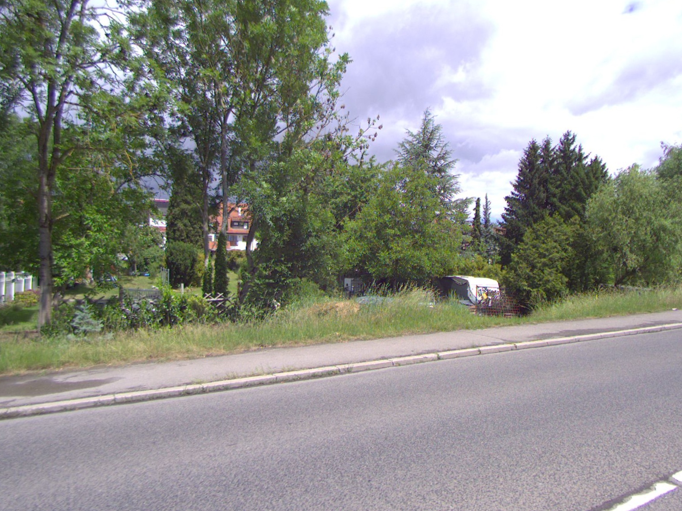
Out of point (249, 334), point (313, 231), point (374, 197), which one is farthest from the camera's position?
point (374, 197)

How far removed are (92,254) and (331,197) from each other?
17.7 m

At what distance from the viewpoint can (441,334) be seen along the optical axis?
9439 mm

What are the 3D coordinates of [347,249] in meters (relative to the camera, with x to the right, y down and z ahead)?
(0.37, -0.32, 25.90)

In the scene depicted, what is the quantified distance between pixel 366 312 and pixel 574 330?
5057mm

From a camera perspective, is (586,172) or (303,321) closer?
(303,321)

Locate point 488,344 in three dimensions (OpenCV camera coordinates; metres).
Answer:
(2.79, 1.63, 8.38)

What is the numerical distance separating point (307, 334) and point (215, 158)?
36.3 feet

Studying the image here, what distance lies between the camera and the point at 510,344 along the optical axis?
28.6 ft

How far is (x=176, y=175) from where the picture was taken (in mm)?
18145

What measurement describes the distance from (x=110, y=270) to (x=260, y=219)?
11950 millimetres

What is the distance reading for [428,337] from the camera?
358 inches

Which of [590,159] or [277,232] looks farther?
[590,159]

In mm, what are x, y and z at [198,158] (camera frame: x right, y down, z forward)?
(-5966, -3889, 18348)

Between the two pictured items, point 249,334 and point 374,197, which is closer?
point 249,334

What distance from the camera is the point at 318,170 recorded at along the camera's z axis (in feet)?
41.1

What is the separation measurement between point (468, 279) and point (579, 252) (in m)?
6.08

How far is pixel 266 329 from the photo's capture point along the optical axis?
9.10m

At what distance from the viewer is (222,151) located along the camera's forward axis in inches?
731

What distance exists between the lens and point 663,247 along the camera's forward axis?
20129 mm

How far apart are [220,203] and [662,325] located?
602 inches

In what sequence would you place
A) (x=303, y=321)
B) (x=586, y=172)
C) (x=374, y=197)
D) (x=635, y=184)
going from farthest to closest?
(x=586, y=172), (x=374, y=197), (x=635, y=184), (x=303, y=321)

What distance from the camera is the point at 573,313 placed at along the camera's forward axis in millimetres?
13523
